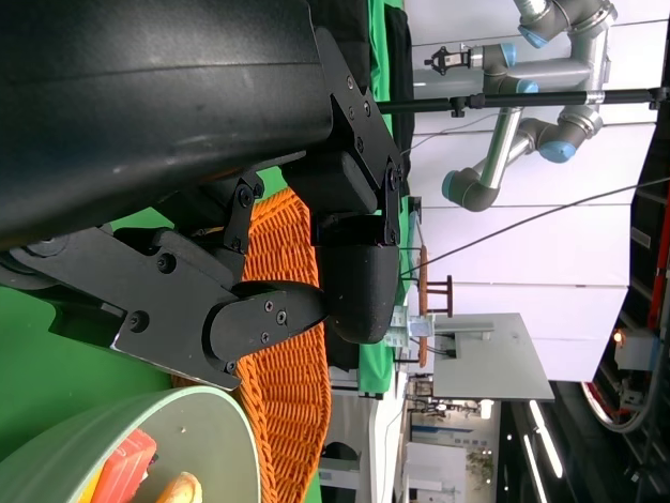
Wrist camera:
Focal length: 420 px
What's nearer the camera in this picture, pixel column 469, row 218 or pixel column 527, row 448? -> Pixel column 469, row 218
Camera distance of pixel column 366, row 84? -> 2.6 feet
Checking: how far is pixel column 593, row 76 from my camera right now? -> 4.6 feet
Compute the depth of pixel column 590, row 272 in camera coordinates. -> 6.2 feet
If I drew a straight line from pixel column 469, row 218 to pixel column 629, row 483, how long would it be? -> 12.9 feet
Estimate depth: pixel column 629, row 483. -> 13.4 feet
Quick one: depth of pixel column 650, row 318? -> 12.9 feet
